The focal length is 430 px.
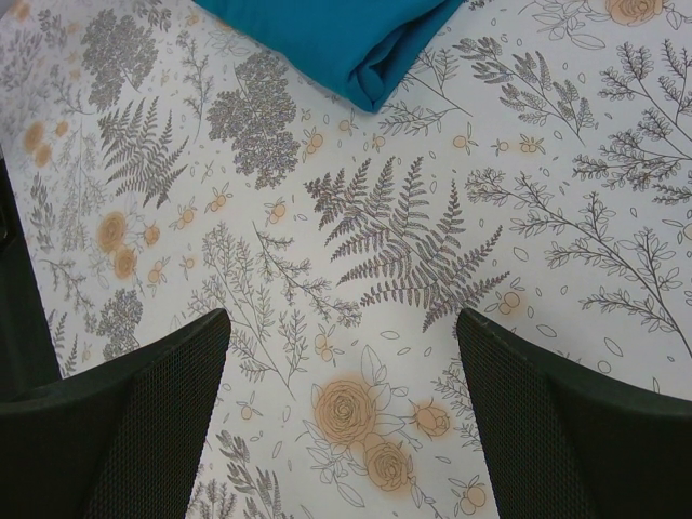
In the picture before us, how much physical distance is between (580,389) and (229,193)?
31.6 cm

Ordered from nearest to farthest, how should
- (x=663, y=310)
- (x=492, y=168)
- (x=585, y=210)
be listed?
(x=663, y=310) → (x=585, y=210) → (x=492, y=168)

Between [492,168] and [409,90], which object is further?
[409,90]

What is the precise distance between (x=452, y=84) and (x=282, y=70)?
147 millimetres

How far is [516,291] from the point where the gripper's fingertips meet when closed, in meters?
0.14

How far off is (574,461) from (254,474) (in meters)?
0.26

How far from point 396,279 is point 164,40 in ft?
1.17

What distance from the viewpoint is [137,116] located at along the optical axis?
1.389ft

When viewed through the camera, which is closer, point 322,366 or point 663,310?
point 663,310

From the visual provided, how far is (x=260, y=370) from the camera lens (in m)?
0.30

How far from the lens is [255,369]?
305mm

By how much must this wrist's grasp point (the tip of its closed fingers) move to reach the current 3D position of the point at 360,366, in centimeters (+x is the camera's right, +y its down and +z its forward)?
(1.0, 4.6, 12.3)

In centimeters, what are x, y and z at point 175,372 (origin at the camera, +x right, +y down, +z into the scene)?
(-4.2, 2.7, 10.4)

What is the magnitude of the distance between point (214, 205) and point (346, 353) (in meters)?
0.17

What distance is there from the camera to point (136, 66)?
0.44 meters

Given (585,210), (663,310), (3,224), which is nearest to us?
(663,310)

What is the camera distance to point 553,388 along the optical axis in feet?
0.27

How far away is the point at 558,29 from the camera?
26.0cm

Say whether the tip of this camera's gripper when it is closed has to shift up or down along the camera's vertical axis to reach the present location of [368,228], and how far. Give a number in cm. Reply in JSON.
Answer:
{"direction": "up", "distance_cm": 4.3}

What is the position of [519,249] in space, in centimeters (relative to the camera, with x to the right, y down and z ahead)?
(10.0, -0.9, 24.5)

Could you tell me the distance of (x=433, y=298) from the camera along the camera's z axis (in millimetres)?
261

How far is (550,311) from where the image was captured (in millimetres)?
232

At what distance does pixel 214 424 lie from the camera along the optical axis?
0.31 metres

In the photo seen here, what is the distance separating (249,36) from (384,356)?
0.30 m

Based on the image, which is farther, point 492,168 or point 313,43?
point 313,43

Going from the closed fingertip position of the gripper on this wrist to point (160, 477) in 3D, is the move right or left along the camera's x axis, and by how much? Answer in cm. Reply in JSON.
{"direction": "left", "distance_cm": 4.1}

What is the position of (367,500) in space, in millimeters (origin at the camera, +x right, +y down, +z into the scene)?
(12, 142, 254)
